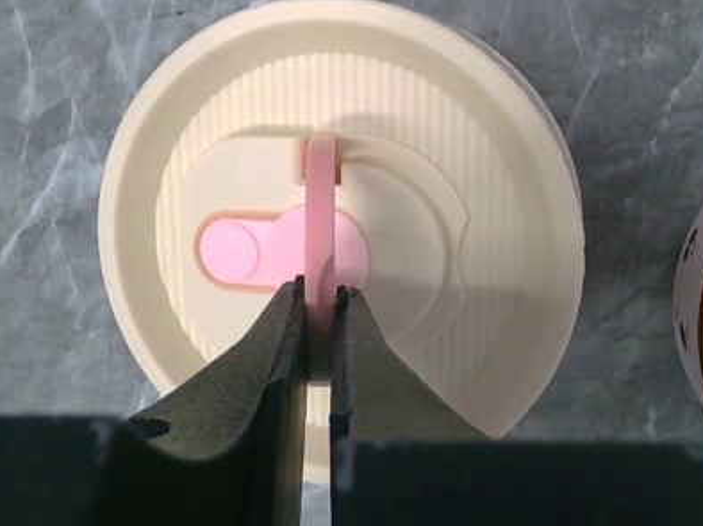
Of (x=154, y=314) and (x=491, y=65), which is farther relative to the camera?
(x=154, y=314)

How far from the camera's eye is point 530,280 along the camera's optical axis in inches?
6.13

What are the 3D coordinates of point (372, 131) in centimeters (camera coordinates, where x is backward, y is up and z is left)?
(-15.8, 3.0, -0.5)

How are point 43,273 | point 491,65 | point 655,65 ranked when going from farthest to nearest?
point 43,273, point 655,65, point 491,65

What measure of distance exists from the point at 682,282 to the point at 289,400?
14.7cm

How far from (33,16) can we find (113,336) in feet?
0.39

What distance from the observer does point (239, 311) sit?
168 millimetres

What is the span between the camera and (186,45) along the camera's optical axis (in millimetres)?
157

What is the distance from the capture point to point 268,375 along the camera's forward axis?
0.314ft

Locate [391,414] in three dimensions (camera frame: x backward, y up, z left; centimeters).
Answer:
(-8.3, -1.8, -0.5)

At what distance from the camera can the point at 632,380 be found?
221mm

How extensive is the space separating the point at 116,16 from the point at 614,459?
0.24 meters

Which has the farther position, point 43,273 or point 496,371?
point 43,273

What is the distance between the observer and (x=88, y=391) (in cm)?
26.2

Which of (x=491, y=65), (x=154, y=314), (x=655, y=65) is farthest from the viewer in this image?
(x=655, y=65)

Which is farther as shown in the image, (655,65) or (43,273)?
(43,273)

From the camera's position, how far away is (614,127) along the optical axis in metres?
0.21

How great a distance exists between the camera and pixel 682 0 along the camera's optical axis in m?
0.20

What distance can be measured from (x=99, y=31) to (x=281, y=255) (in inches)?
5.28

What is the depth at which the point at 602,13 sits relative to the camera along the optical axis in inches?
8.08

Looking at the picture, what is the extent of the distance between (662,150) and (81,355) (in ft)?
0.70

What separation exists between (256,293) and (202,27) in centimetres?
11.3

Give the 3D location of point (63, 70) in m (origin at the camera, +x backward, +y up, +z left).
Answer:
(-0.245, 0.069, 0.103)
